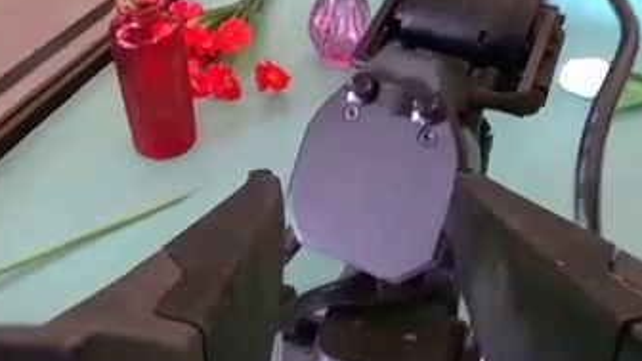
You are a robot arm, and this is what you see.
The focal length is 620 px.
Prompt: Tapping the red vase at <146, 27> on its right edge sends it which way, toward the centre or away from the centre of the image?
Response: Away from the centre.

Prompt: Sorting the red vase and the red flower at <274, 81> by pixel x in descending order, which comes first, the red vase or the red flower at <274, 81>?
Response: The red flower.

